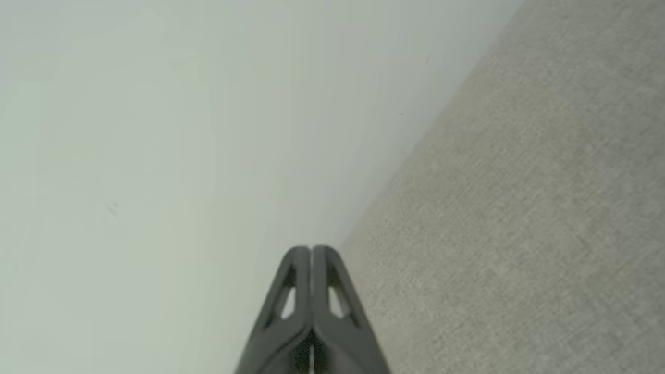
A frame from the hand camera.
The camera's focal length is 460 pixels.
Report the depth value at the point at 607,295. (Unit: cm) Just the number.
17.6
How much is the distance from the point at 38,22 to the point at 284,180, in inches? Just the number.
13.7
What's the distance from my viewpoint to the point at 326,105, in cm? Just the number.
59.1
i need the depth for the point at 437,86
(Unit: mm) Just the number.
593
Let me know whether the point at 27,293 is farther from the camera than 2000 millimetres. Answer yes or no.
no
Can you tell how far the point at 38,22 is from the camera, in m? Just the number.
0.519
